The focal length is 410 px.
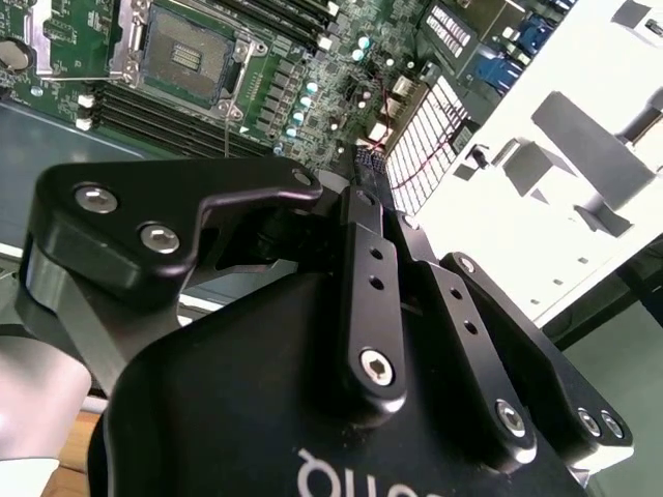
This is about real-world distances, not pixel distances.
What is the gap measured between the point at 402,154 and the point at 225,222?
211 millimetres

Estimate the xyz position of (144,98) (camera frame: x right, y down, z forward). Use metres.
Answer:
(-0.145, -0.116, 0.319)

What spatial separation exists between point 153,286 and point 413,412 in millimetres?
52

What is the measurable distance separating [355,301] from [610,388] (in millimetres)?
2106

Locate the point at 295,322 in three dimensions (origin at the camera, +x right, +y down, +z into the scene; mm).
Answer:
(-7, 15, 80)

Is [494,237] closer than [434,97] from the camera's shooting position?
No

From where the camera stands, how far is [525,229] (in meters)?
0.445

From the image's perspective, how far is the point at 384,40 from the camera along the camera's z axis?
29.7 centimetres

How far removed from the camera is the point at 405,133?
11.85 inches

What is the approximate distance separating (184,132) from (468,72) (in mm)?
231

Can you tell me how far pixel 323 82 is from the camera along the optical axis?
316mm

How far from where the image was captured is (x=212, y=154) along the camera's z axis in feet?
1.152

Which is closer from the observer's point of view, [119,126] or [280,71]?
[280,71]

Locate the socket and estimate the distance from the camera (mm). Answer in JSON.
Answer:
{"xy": [185, 53], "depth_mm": 298}

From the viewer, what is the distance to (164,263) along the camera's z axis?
0.071m

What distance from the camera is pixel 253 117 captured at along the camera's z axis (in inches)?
13.08

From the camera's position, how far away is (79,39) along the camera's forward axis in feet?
0.957

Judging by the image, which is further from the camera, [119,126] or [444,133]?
[119,126]
